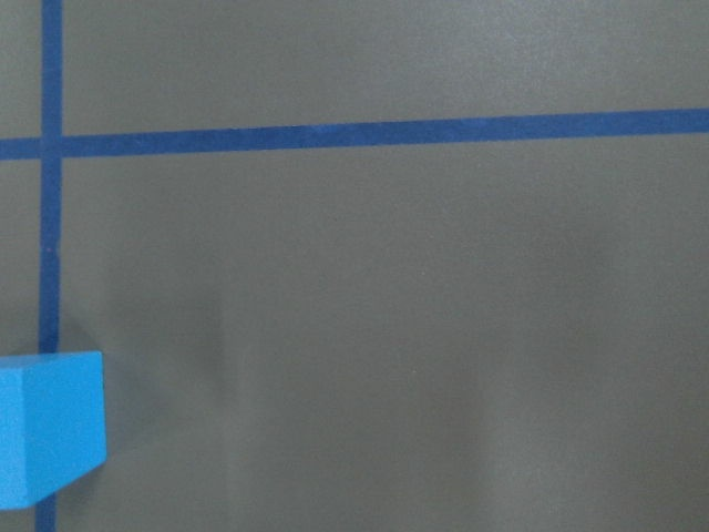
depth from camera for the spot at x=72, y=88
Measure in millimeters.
235 mm
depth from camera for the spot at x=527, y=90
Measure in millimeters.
217 mm
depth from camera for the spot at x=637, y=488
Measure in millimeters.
209 mm
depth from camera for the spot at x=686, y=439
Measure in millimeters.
207 mm
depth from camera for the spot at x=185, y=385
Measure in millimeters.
227 mm
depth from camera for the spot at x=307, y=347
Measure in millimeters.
222 mm
